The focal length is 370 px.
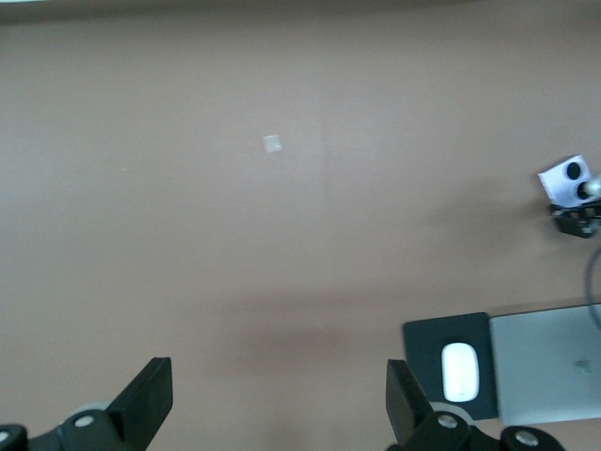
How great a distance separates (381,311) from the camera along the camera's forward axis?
2.227 feet

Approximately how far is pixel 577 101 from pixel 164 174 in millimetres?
752

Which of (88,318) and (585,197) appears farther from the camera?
(88,318)

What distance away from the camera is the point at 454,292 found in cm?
67.2

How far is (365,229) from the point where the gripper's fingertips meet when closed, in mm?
523

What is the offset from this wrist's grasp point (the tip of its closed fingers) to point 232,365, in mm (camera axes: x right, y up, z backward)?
(-126, -199, -531)

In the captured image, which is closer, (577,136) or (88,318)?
(577,136)

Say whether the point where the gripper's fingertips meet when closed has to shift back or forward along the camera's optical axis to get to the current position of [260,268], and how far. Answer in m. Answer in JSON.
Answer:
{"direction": "forward", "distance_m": 0.515}

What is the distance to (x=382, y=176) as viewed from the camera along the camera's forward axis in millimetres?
660

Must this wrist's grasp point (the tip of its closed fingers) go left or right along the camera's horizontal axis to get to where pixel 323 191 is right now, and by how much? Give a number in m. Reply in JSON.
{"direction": "right", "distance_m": 0.047}

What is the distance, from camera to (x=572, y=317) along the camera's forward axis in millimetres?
664

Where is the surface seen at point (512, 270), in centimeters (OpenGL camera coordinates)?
(38.5, -7.5, -66.6)

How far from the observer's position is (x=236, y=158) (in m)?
0.666

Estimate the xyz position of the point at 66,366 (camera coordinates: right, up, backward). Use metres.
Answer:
(-0.465, -0.269, -0.706)

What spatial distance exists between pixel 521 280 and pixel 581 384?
0.226 metres

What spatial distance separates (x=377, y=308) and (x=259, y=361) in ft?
0.802

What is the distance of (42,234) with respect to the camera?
68.8 cm

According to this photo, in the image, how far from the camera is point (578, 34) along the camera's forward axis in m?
0.629

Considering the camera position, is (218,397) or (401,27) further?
(218,397)

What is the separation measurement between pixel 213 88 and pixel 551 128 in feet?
2.003

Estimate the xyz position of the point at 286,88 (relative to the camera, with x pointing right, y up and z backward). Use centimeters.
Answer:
(-3.0, 25.3, -65.3)

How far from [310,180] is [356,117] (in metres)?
0.140

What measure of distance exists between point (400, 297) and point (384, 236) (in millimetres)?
118

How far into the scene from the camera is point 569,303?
668mm

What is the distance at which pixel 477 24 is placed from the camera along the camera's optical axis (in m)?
0.633
